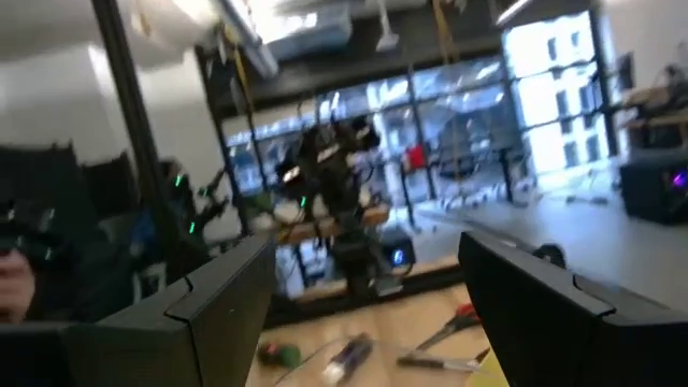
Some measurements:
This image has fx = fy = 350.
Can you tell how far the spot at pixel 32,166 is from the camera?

approx. 2.57 meters

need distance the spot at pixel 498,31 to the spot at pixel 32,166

approx. 4.60 meters

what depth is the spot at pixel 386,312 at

approx. 0.69 meters

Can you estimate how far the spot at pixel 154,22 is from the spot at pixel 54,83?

approx. 1.10 meters

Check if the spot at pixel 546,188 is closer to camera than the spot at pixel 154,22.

no

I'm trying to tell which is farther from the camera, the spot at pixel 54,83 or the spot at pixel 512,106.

the spot at pixel 512,106

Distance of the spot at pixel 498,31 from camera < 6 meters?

yes

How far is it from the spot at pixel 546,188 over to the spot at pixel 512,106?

approx. 1.02 meters

